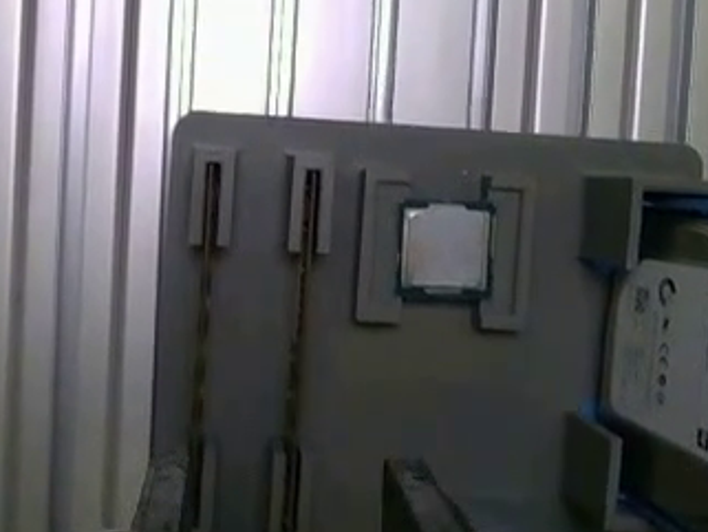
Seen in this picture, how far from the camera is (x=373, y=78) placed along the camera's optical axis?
0.34m

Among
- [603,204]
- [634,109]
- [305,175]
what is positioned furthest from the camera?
[634,109]

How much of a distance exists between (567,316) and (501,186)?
0.195 feet

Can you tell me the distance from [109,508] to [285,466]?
73 mm

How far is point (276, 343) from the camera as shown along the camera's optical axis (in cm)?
33.5

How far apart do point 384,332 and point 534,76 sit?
0.12 meters

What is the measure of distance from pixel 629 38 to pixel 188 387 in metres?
0.22

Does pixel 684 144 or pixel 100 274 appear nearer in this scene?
pixel 100 274

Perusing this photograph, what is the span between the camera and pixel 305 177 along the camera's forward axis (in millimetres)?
312

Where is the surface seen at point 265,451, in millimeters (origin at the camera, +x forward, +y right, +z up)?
(339, -34, -71)

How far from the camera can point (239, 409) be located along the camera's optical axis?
336 millimetres

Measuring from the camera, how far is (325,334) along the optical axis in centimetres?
33.8

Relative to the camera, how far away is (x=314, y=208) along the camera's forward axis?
31.8cm

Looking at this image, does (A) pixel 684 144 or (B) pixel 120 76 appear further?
(A) pixel 684 144

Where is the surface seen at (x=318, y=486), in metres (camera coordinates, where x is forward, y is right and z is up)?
(0.345, -0.014, -0.085)

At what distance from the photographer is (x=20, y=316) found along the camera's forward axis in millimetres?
327

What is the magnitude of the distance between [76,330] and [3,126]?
84mm

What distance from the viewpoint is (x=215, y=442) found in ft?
1.10

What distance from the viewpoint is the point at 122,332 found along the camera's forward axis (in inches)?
13.14

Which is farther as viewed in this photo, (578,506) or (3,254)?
(578,506)

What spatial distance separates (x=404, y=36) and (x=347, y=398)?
142 mm

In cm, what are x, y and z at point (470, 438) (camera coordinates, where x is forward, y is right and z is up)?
(35.3, 4.4, -6.7)

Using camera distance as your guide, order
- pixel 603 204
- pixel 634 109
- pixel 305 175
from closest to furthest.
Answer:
pixel 305 175 < pixel 603 204 < pixel 634 109
